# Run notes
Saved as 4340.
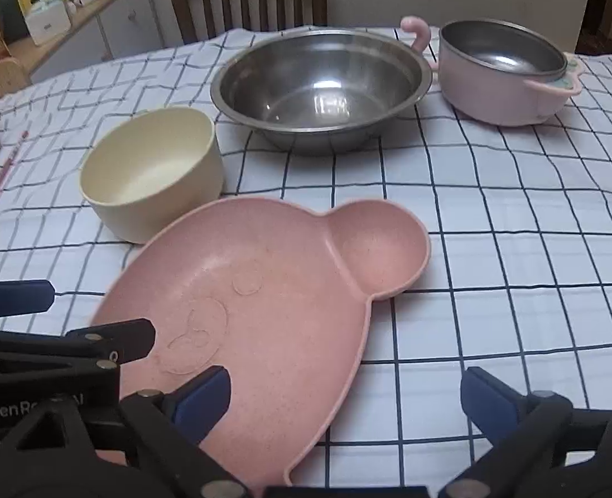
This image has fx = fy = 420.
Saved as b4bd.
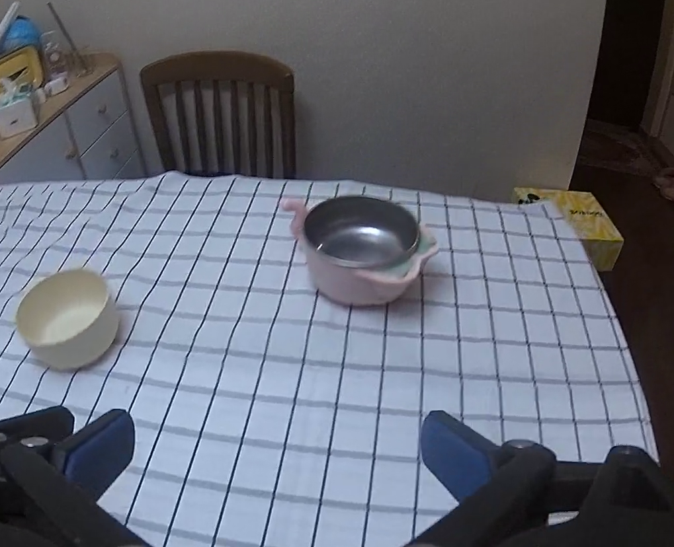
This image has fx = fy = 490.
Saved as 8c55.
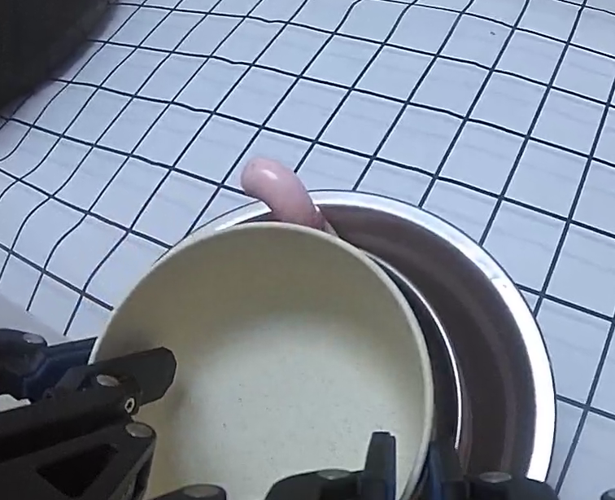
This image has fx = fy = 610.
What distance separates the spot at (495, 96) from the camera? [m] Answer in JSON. {"answer_m": 0.342}
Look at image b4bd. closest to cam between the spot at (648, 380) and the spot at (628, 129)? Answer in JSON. {"answer": "spot at (648, 380)"}
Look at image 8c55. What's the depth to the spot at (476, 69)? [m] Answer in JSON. {"answer_m": 0.357}
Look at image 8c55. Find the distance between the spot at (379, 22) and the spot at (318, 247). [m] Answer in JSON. {"answer_m": 0.281}
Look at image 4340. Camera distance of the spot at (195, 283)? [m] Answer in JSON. {"answer_m": 0.257}
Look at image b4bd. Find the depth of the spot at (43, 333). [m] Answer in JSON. {"answer_m": 0.463}
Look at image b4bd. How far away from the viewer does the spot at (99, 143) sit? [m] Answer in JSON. {"answer_m": 1.121}
